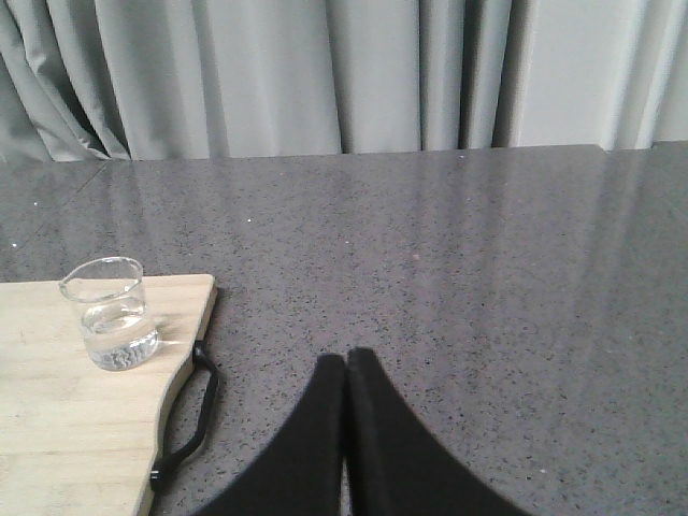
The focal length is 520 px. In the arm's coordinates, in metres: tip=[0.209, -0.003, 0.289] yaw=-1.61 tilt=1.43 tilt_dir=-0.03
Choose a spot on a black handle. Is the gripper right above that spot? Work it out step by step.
Black handle: at (163, 470)
Going straight down, the gripper lands: below the image
Offset right in the image ~ -0.109 m
Offset up in the image ~ 0.110 m
Image right, in the arm's axes = (cos(yaw), sin(yaw)) = (cos(-1.61), sin(-1.61)) = (-0.039, -0.999)
Image up, in the arm's axes = (-sin(yaw), cos(yaw)) = (0.999, -0.039)
Move = offset right * image right + offset up * image up = -0.109 * (-0.039, -0.999) + 0.110 * (0.999, -0.039) = (0.114, 0.105) m
Goal = tip + move = (0.209, -0.003) + (0.114, 0.105) = (0.323, 0.102) m
Length of the move = sqrt(0.114**2 + 0.105**2) = 0.155 m
Lined up (within 0.02 m)? 0.155 >= 0.02, so no
